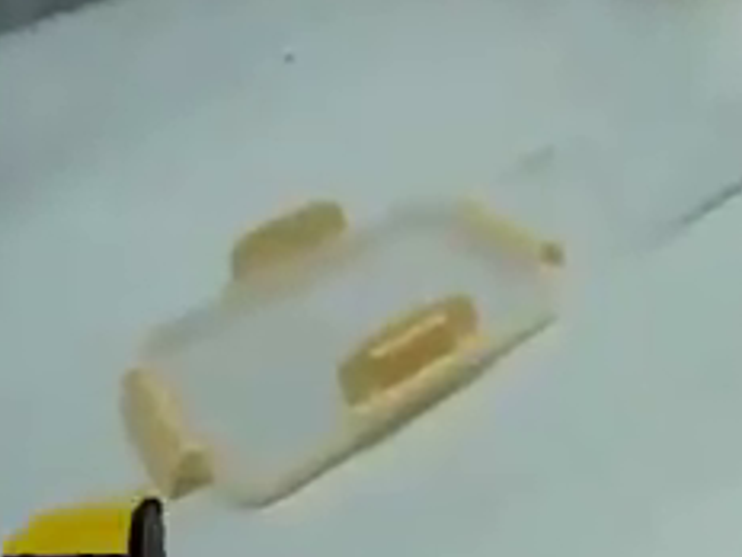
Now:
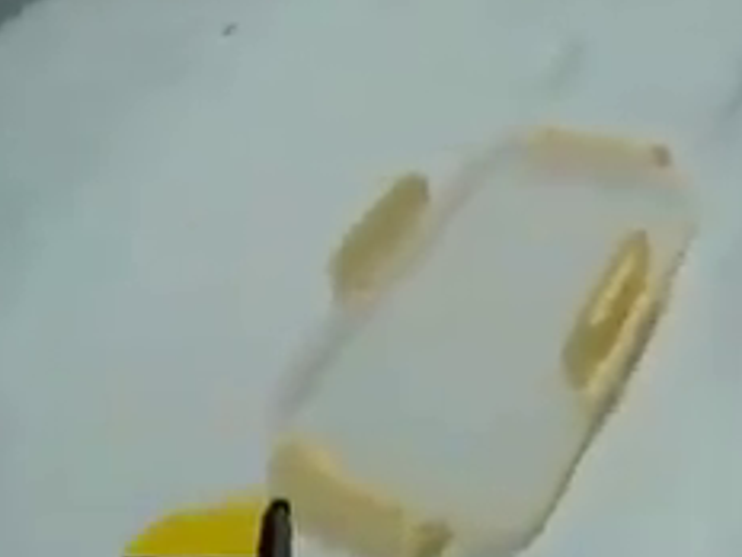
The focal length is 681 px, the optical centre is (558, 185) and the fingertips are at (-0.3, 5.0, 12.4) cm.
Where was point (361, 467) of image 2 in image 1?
[186, 408]
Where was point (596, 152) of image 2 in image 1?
[499, 235]
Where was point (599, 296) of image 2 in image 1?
[393, 335]
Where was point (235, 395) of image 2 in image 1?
[135, 327]
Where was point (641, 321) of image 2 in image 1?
[448, 373]
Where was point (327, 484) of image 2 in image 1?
[148, 404]
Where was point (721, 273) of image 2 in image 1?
[547, 363]
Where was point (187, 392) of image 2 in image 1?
[107, 313]
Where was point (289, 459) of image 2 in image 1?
[136, 379]
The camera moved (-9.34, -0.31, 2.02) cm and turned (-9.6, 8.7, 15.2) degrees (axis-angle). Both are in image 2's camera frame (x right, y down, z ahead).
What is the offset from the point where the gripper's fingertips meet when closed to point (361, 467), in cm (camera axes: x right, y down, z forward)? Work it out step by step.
Same point in image 1: (186, 408)
Lens distortion: too large to triangulate
Depth ≈ 20.8 cm
Right of the camera ≈ -6.6 cm
Down from the camera ≈ 9.5 cm
From the fingertips = (right, down, depth) − fingertips = (-6.6, 9.5, 20.8) − (-0.3, 5.0, 12.4) = (-6.3, 4.5, 8.4) cm
Would closing now pinch that exact spot? no
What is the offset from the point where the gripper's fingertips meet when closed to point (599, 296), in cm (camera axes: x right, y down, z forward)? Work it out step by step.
Same point in image 1: (393, 335)
Lens distortion: small
With the camera's turn undone = (393, 335) rotated by (9.6, -8.7, -15.2) degrees = (318, 276)
Parallax in x = 318 − 599 = -281 px
Pixels from centre = 318 − 558 = -240 px
Depth = (focal length × move right − pixels from centre × move ahead) ÷ parallax = (681 × (-9.34) − (-240) × 2.02) ÷ (-281) = (-6360.54 − (-484.8)) ÷ (-281) = -5875.74 ÷ (-281) = 20.9 cm
Right of the camera = (x − centre x) × depth ÷ focal length = (599 − 558) × 20.9 ÷ 681 = 1.3 cm
Down from the camera = (y − centre y) × depth ÷ focal length = (296 − 185) × 20.9 ÷ 681 = 3.4 cm
From the fingertips = (right, down, depth) − fingertips = (1.3, 3.4, 20.9) − (-0.3, 5.0, 12.4) = (1.6, -1.6, 8.5) cm
Would closing now pinch that exact spot? no
